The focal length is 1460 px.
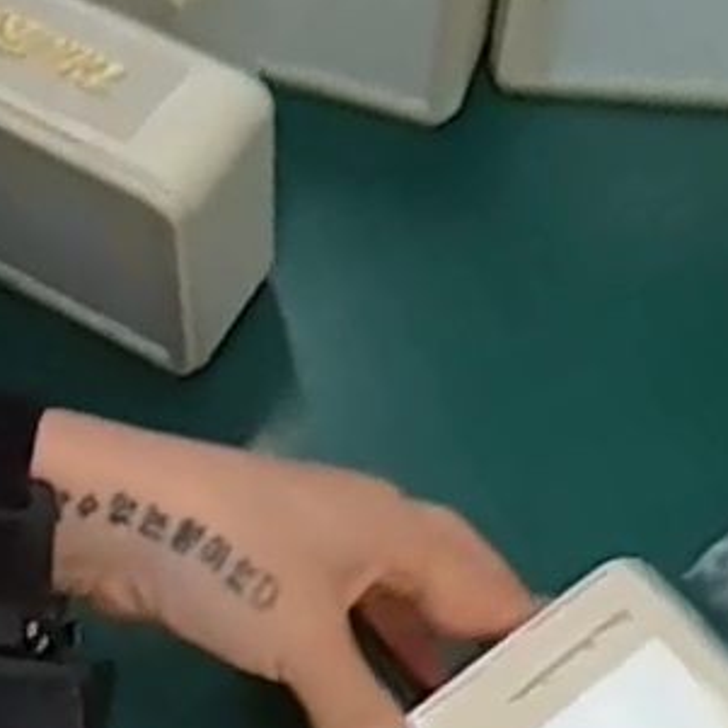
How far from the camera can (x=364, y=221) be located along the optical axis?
1.770 ft

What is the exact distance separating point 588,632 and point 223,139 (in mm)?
177

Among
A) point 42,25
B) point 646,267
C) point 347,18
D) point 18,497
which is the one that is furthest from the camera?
point 646,267

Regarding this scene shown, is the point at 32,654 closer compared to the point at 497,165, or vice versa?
the point at 32,654

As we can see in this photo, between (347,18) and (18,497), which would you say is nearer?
(18,497)

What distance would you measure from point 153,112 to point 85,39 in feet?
0.13

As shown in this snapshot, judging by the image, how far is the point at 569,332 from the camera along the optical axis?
21.56 inches

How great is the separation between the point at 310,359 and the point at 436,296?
0.174ft

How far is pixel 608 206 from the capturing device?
55.5 cm

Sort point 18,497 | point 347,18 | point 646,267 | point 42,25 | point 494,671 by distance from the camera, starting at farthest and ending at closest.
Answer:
point 646,267
point 347,18
point 42,25
point 494,671
point 18,497

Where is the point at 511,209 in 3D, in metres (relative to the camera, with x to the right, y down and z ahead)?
(0.054, -0.057, 0.550)

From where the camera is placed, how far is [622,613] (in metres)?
0.41

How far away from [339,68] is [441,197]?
6.2 cm

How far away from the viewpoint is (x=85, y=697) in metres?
0.37

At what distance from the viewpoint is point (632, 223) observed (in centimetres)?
55.4

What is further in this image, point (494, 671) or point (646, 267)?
point (646, 267)

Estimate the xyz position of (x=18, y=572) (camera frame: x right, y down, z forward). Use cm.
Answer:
(-8.7, 5.2, 35.9)

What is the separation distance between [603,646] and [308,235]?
196 millimetres

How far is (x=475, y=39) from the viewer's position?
1.732ft

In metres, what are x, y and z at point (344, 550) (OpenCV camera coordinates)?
(-0.005, 0.049, 0.382)

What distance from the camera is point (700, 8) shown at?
20.58 inches

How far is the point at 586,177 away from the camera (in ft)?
1.82

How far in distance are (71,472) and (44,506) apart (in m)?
0.01
